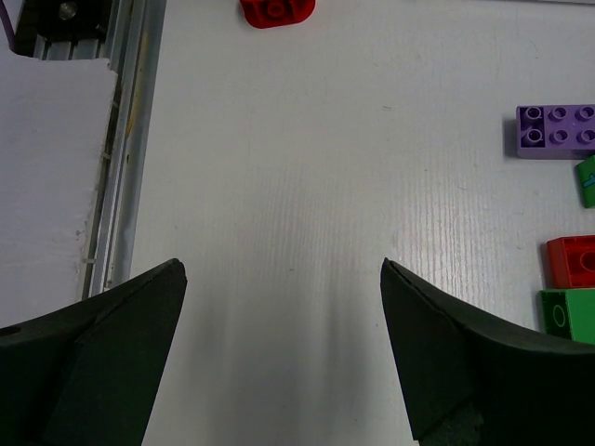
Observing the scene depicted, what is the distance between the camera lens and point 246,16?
0.316 metres

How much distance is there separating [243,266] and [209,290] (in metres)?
0.032

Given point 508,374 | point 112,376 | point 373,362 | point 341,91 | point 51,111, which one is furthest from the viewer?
point 51,111

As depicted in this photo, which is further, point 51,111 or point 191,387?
point 51,111

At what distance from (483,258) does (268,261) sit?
0.153m

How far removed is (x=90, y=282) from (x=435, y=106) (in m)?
0.313

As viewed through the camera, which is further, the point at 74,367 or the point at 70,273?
the point at 70,273

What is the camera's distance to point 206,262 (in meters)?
0.285

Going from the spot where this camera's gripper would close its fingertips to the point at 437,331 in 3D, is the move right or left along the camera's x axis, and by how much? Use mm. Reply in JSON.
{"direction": "right", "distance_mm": 42}

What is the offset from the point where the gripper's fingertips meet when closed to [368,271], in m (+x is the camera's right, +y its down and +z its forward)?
(0.057, 0.015, 0.112)

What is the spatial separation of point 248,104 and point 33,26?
0.818ft

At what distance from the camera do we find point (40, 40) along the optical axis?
0.357 meters

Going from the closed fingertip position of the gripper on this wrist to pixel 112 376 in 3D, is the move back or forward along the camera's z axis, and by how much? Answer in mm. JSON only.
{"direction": "back", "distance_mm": 57}

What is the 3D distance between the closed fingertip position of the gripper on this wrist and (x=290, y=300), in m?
0.124

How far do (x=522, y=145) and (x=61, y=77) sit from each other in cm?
39.8

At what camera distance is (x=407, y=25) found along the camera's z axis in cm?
29.1

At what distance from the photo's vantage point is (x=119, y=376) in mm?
96

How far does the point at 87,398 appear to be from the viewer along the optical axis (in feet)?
0.268

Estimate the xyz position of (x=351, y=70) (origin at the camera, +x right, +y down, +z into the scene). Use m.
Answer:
(0.044, -0.128, 0.293)

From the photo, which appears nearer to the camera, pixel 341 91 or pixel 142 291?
pixel 142 291

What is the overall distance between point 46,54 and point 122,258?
228 millimetres

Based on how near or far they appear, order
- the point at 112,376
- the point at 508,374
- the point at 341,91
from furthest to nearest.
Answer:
the point at 341,91
the point at 112,376
the point at 508,374

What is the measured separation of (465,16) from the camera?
0.284 meters

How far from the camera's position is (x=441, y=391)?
89 millimetres

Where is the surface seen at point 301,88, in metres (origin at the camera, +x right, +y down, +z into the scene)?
(0.003, -0.115, 0.298)

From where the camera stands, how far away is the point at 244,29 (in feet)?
1.047

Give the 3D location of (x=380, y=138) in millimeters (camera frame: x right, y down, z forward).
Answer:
(63, -69, 278)
